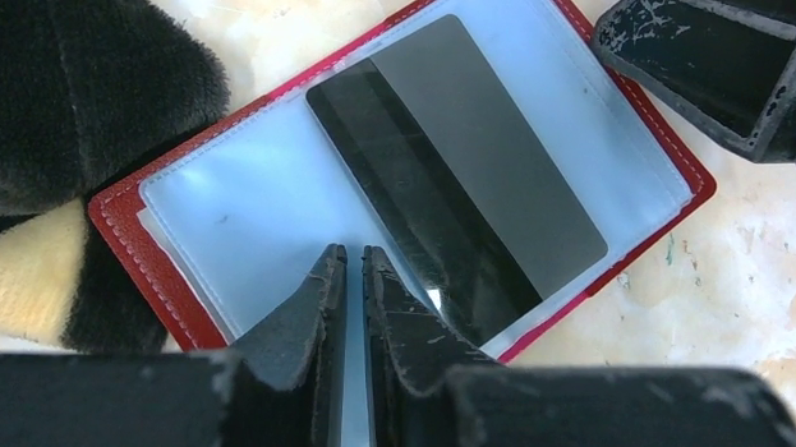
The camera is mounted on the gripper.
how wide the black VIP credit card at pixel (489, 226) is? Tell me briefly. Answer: Probably around 5.3 cm.
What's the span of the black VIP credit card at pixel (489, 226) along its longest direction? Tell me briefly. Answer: Best guess, 8.5 cm.
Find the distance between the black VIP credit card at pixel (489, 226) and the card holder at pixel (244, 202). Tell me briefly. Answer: I'd say 6.9 cm.
